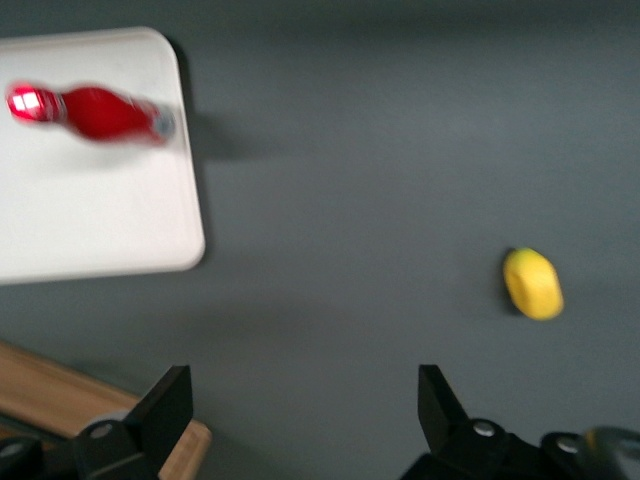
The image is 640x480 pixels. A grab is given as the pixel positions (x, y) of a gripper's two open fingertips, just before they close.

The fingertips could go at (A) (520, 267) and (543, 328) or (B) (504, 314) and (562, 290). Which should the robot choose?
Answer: B

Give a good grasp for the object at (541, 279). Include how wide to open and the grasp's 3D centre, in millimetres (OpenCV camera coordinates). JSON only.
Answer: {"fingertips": [[494, 288], [561, 276]], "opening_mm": 80, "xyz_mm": [241, 49, 454]}

